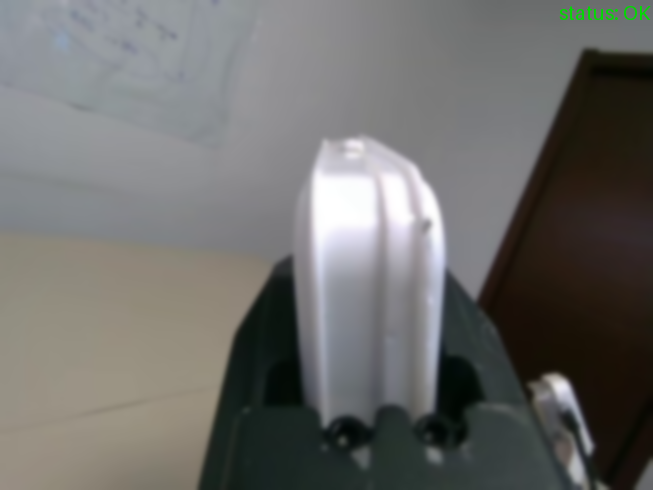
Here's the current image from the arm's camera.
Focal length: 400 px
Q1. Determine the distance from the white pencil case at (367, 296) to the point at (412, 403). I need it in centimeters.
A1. 2.3 centimetres

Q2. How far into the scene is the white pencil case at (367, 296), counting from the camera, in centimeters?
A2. 7.6 centimetres

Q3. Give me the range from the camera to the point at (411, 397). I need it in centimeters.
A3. 7.7 centimetres

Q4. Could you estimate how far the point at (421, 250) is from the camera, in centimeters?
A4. 7.4 centimetres

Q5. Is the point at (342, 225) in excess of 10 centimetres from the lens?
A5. No

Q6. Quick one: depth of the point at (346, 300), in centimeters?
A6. 7.6 centimetres

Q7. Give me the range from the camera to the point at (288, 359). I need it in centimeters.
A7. 7.9 centimetres

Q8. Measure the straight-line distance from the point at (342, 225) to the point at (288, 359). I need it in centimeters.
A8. 2.9 centimetres

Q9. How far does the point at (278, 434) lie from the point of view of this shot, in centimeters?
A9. 6.3 centimetres

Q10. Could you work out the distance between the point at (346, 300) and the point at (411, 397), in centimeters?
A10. 2.3 centimetres

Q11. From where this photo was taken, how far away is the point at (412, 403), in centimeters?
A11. 7.7 centimetres

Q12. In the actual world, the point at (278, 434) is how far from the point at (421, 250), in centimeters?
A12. 4.0 centimetres

